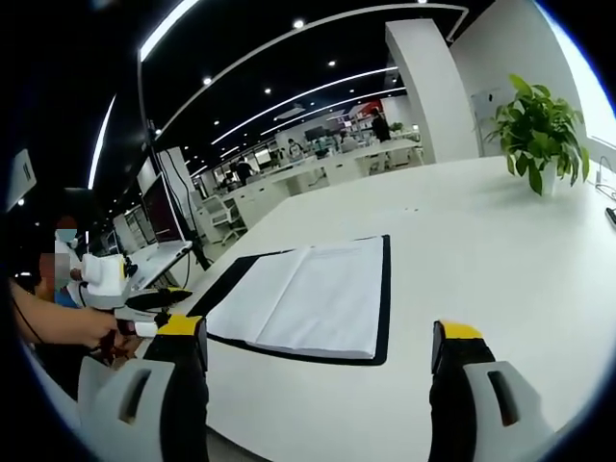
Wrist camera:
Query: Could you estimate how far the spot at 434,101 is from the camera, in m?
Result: 1.85 metres from the camera.
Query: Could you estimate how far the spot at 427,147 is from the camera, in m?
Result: 2.35 metres from the camera.
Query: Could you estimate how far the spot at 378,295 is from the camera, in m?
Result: 0.30 metres from the camera.
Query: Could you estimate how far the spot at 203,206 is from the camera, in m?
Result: 3.13 metres from the camera.
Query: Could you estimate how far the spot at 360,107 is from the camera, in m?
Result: 5.40 metres from the camera.
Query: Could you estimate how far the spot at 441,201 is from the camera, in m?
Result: 0.52 metres from the camera.
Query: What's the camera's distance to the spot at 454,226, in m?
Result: Approximately 0.39 metres.
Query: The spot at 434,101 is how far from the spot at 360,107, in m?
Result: Roughly 4.25 metres in a straight line.
